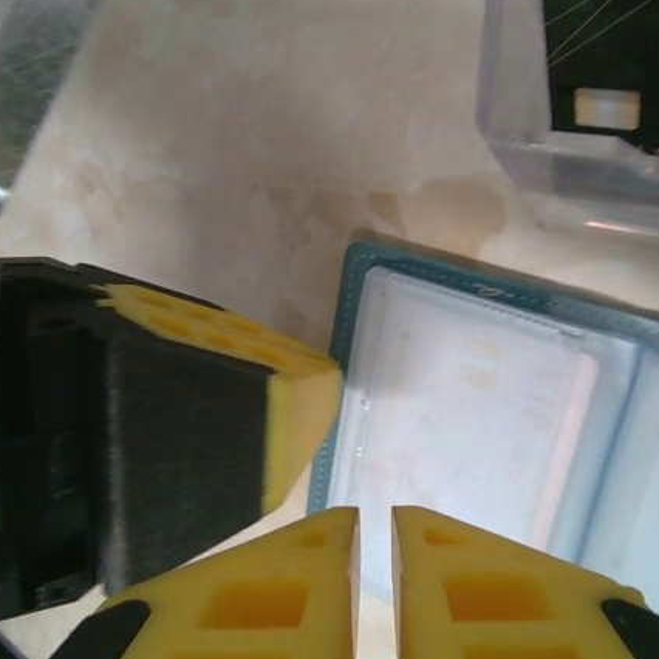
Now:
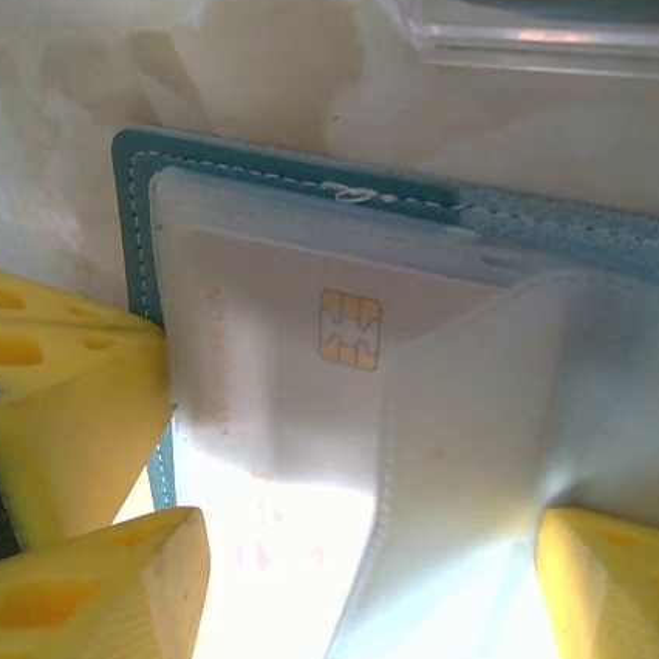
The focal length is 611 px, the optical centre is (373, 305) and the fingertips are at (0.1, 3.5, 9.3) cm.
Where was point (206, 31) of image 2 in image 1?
[418, 197]
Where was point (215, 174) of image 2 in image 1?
[408, 272]
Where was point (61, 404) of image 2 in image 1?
[304, 386]
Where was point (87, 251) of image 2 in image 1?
[306, 311]
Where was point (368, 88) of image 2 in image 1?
[506, 238]
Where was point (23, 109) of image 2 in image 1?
[289, 224]
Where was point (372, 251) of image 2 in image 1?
[499, 322]
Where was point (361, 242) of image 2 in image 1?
[492, 316]
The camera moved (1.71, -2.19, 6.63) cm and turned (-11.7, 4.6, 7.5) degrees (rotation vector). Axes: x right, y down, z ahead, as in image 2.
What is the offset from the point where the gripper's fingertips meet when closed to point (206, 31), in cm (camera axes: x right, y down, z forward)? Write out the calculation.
Match in image 1: (418, 197)
Lens distortion: small
Without the rotation = (418, 197) rotated by (11.7, -4.6, -7.5) degrees = (346, 60)
Shift in x = 346 - 206 = 140 px
Pixels from centre = 346 - 373 = -27 px
Depth = (focal length · move right - pixels from centre · move ahead) / shift = (611 · 1.71 - (-27) · 6.63) / 140 = (1044.81 - (-179.01)) / 140 = 1223.82 / 140 = 8.7 cm
Right of the camera = (x - centre x) · depth / focal length = (206 - 373) · 8.7 / 611 = -2.4 cm
Down from the camera = (y - centre y) · depth / focal length = (31 - 305) · 8.7 / 611 = -3.9 cm
Offset = (right, down, depth) - fingertips = (-2.4, -3.9, 8.7) - (0.1, 3.5, 9.3) = (-2.5, -7.4, -0.6) cm
Between the fingers? no
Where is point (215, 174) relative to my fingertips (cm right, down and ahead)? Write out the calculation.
Match in image 1: (408, 272)
Lens distortion: small
Without the rotation = (408, 272) rotated by (11.7, -4.6, -7.5) degrees = (346, 143)
Shift in x = 346 - 215 = 131 px
Pixels from centre = 346 - 373 = -27 px
Depth = (focal length · move right - pixels from centre · move ahead) / shift = (611 · 1.71 - (-27) · 6.63) / 131 = (1044.81 - (-179.01)) / 131 = 1223.82 / 131 = 9.3 cm
Right of the camera = (x - centre x) · depth / focal length = (215 - 373) · 9.3 / 611 = -2.4 cm
Down from the camera = (y - centre y) · depth / focal length = (174 - 305) · 9.3 / 611 = -2.0 cm
Offset = (right, down, depth) - fingertips = (-2.4, -2.0, 9.3) - (0.1, 3.5, 9.3) = (-2.5, -5.5, 0.0) cm
Between the fingers? no
